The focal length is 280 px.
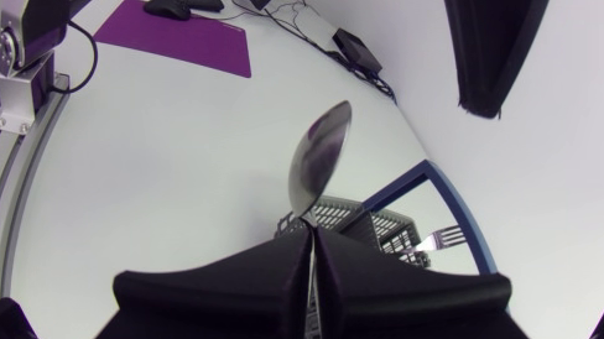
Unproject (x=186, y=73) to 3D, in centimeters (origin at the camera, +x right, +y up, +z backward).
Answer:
(-21.3, 17.2, -46.2)

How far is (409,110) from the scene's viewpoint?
89.6 centimetres

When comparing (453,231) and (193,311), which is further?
(453,231)

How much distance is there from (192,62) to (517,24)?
538mm

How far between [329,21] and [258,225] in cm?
139.1

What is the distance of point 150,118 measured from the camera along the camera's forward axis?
1.185ft

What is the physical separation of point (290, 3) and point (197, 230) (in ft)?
3.924

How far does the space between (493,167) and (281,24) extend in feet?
2.660

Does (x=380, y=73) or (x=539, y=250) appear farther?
(x=380, y=73)

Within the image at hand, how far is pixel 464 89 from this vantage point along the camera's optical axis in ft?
0.297

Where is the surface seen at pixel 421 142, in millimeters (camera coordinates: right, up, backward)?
(380, 83, -838)

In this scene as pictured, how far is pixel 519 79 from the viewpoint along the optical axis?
1.841 ft

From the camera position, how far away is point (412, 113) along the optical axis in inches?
34.61

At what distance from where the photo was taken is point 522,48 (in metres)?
0.066

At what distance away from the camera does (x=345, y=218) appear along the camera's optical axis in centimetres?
29.9

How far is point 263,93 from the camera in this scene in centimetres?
54.6

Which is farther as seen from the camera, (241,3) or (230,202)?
(241,3)

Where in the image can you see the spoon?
(319, 154)
